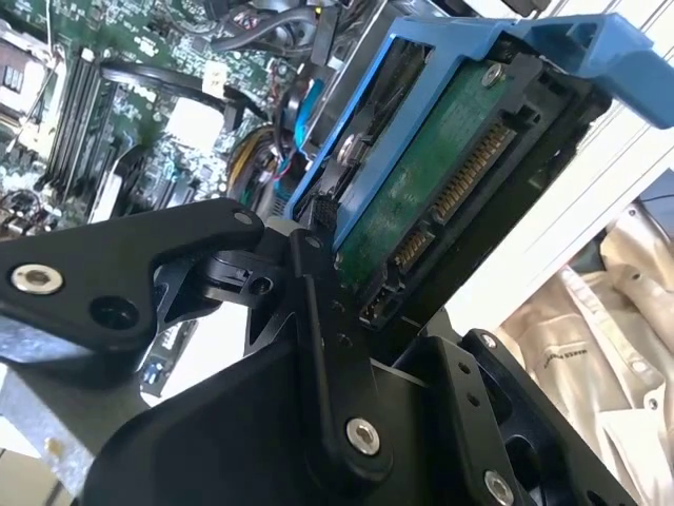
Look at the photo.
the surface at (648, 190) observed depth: 0.628 m
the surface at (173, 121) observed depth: 0.388 m
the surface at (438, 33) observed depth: 0.129 m
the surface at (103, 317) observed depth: 0.065 m
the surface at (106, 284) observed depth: 0.068 m
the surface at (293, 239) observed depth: 0.113 m
